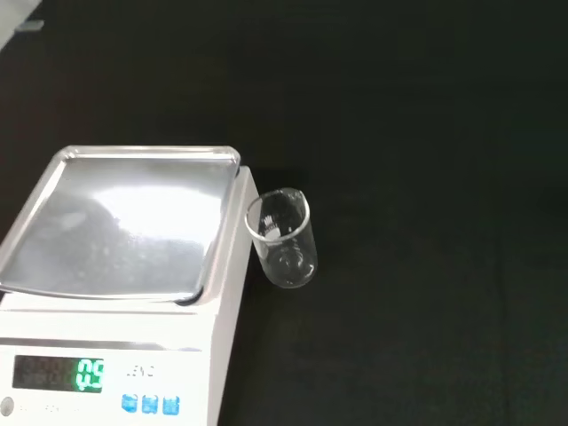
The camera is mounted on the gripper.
Determine whether the scale @ (125, 267) is located at a distance greater than 200 millimetres from the camera. -> yes
Tell me how far into the scene the spot at pixel (532, 137) sits, measured from the camera. Give it in mm. A rough figure will do. -> 543 millimetres
So how far away from us is the spot at pixel (238, 51) in this picture? Give it in mm. A rough figure will do. -> 712 millimetres
